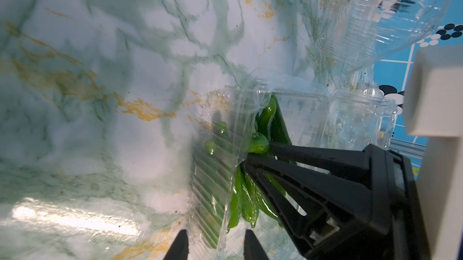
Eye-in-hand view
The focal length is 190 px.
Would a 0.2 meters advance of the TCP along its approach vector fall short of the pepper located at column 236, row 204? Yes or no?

no

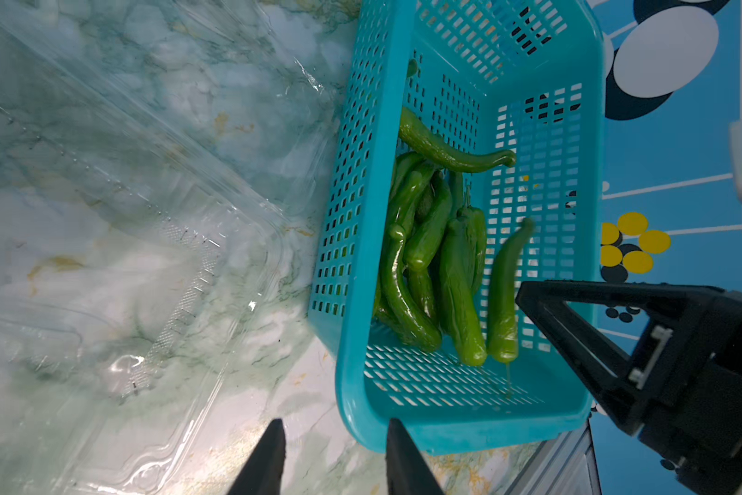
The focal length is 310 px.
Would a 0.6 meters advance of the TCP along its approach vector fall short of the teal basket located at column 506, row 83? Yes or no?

no

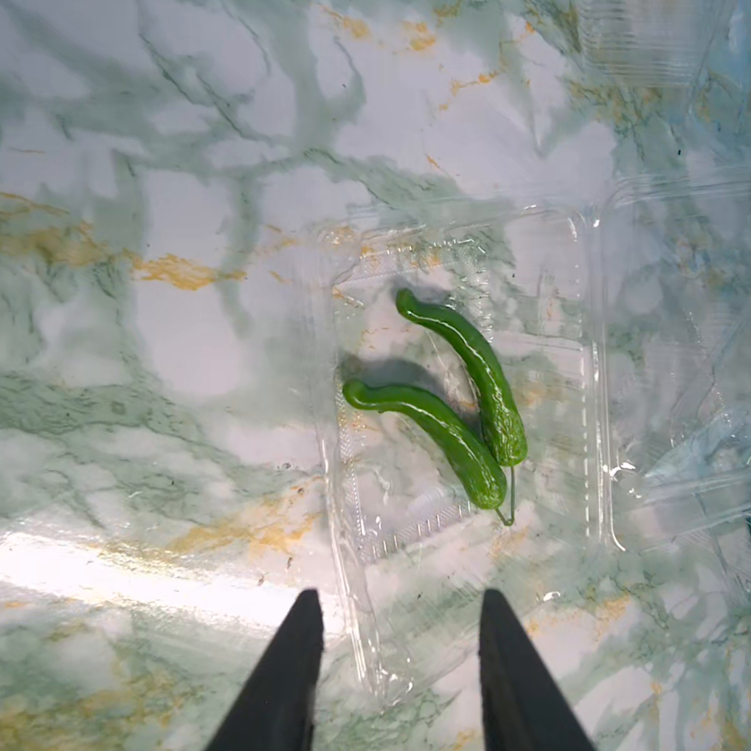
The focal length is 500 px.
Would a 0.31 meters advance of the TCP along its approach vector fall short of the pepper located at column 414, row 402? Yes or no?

no

